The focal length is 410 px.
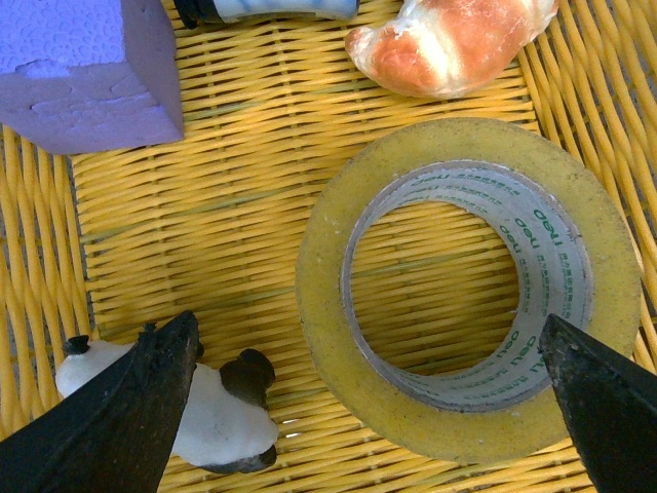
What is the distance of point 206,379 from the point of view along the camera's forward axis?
140mm

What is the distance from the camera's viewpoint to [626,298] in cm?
13.1

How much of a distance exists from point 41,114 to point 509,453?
197 millimetres

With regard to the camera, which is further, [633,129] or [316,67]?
[316,67]

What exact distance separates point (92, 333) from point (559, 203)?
0.621 ft

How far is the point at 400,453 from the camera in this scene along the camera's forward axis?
0.170m

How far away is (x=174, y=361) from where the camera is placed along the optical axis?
8.5cm

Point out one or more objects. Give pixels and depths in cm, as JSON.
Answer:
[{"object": "purple block", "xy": [82, 71], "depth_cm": 12.8}, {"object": "tape", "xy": [326, 308], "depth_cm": 13.0}]

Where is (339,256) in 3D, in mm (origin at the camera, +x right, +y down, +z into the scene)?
(4, 1, 132)

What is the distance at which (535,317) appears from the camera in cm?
15.9

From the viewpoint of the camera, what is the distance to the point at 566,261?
0.463 feet

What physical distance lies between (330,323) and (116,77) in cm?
10.7

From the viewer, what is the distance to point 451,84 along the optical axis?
6.39 inches

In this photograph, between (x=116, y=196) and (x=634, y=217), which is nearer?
(x=634, y=217)

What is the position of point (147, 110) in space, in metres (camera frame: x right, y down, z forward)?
(-0.070, -0.055, 0.157)

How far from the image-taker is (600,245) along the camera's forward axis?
0.436ft

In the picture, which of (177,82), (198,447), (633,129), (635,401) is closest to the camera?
(635,401)

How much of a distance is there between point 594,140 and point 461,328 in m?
0.099
